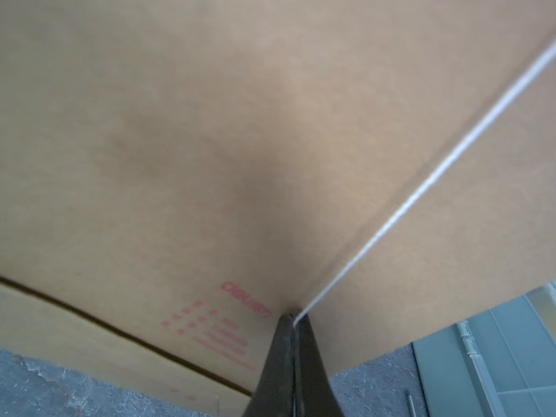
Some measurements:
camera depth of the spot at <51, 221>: 8.0 cm
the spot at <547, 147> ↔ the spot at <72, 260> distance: 14.8 cm
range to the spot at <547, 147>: 5.1 cm
